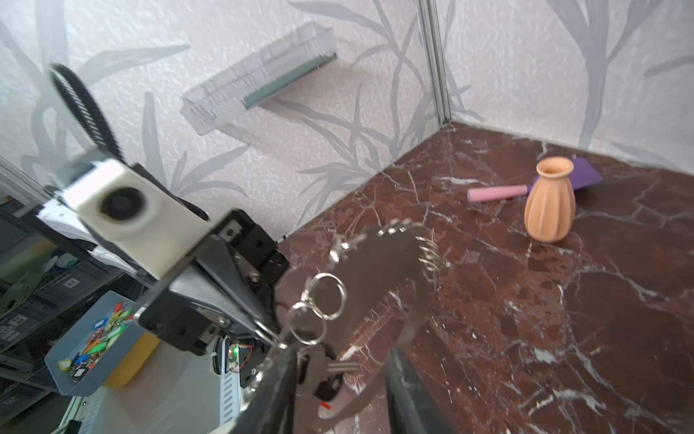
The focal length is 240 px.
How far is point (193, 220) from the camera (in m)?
0.187
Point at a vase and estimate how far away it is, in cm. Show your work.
Pixel: (550, 205)
Endpoints: (549, 157), (549, 242)
Size in pixels = 242 - 157 = 85 px
True size: about 12.7 cm
Distance = focal length * true size / size in pixels = 240 * 12.7 / 85 = 35.9 cm
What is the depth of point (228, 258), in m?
0.168
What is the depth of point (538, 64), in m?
0.514
